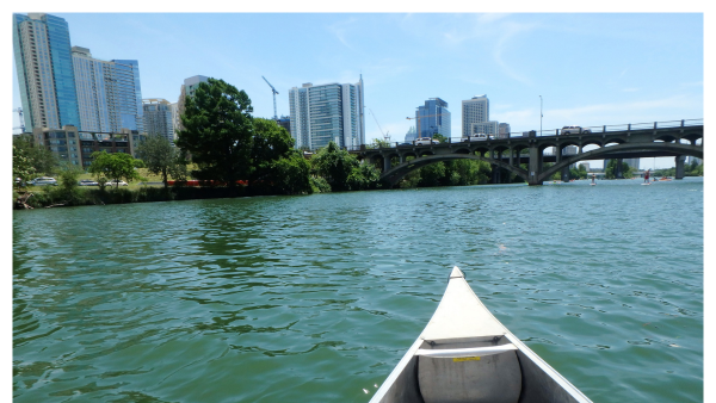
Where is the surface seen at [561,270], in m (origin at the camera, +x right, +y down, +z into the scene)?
(5.14, 1.73, 8.96)

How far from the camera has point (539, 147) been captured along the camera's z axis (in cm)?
7162

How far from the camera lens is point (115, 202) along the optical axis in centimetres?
4606

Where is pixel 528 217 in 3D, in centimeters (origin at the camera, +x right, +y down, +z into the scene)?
(958, 91, 1997)

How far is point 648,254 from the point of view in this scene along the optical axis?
10.3 m

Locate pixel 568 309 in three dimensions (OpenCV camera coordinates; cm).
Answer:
(380, 195, 640)

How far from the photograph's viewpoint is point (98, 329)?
6.23 metres

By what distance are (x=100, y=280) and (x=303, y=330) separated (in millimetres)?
6830

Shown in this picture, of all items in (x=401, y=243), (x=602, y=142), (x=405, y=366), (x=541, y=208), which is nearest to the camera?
(x=405, y=366)

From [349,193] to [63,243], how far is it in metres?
46.6

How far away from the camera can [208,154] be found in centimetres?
5491

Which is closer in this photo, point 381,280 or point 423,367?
point 423,367

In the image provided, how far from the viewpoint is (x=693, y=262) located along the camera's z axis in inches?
364

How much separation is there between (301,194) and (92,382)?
54.8 meters

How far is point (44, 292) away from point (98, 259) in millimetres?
3921

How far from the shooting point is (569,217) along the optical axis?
1922 centimetres

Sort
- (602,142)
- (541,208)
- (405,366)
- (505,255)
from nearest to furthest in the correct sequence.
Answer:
(405,366), (505,255), (541,208), (602,142)

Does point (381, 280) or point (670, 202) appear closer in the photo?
point (381, 280)

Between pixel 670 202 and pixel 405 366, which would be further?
pixel 670 202

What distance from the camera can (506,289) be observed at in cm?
759

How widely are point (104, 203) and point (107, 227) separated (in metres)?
29.8

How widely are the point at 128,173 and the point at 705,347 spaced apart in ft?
193

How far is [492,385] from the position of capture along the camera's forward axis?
3547 millimetres
